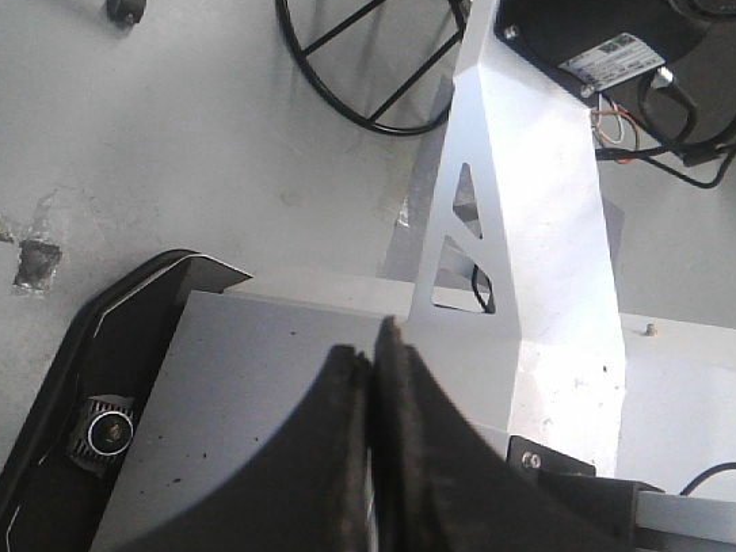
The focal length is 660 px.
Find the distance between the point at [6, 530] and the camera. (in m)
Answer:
0.783 metres
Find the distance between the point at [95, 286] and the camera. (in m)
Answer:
0.975 metres
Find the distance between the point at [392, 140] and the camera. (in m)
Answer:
1.341 metres
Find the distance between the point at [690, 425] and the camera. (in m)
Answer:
0.531 metres
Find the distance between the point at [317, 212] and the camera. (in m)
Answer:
1.216 metres
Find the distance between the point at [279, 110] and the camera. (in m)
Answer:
1.202 metres
